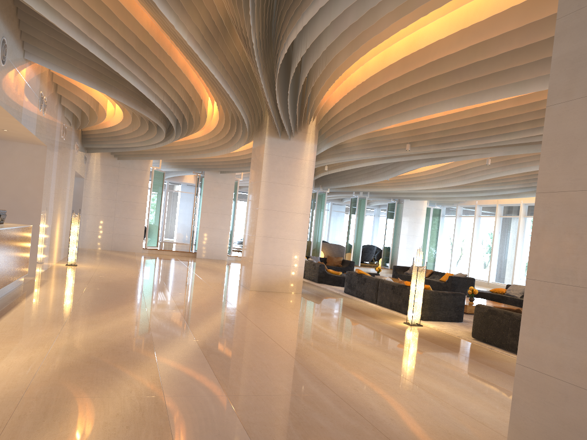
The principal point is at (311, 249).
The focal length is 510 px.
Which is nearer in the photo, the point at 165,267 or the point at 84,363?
the point at 84,363

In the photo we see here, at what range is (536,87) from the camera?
6.42 m

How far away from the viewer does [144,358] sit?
5084 mm

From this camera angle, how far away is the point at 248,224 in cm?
1231

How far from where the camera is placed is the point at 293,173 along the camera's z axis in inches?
462

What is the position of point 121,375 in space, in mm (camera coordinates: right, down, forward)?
(-1667, 1109, 4463)

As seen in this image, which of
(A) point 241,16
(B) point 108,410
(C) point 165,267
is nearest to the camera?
(B) point 108,410

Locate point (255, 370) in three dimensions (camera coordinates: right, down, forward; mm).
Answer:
(-551, 1209, 5075)

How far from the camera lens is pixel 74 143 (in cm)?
1462

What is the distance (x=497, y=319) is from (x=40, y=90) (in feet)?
27.8

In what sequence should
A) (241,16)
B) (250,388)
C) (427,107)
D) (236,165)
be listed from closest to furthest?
(250,388) < (241,16) < (427,107) < (236,165)

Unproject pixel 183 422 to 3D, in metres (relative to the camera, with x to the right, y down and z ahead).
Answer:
(-0.89, 1.22, 3.57)

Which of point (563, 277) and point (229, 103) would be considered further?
point (229, 103)

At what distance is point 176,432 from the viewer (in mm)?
3389

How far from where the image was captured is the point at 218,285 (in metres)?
11.9

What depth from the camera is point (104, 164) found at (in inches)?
766

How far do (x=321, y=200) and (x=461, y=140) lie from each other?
43.3 ft

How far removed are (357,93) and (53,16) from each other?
4833 millimetres

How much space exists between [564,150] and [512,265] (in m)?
18.1

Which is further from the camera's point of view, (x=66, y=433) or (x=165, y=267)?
(x=165, y=267)

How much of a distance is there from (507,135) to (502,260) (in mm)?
12729

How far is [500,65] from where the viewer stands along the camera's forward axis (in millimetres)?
6282

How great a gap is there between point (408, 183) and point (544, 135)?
51.0 ft
